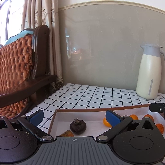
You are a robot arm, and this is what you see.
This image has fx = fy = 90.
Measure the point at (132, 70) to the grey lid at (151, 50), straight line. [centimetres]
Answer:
approx 19.5cm
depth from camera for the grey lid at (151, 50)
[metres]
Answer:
Somewhere near 0.350m.
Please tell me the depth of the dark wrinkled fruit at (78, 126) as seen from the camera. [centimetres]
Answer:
It's 22.1cm away.
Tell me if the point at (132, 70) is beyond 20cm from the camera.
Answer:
yep
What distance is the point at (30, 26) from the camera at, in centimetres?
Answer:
Around 55.0cm.
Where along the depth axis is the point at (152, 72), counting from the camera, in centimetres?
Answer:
It's about 36.5cm away.
